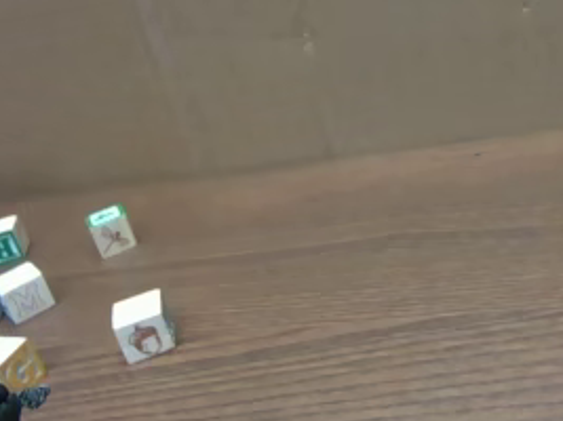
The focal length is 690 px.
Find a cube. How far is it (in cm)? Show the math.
Pixel: (146, 333)
Edges: (132, 297), (153, 354)
Size in pixels = √((153 - 132)² + (354 - 297)²) = 61 px
Actual size ≈ 3.8 cm
Distance = focal length · actual size / size in pixels = 690 · 3.8 / 61 = 43.0 cm
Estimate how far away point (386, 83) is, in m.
0.616
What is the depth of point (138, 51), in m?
0.638
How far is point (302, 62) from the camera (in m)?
0.619
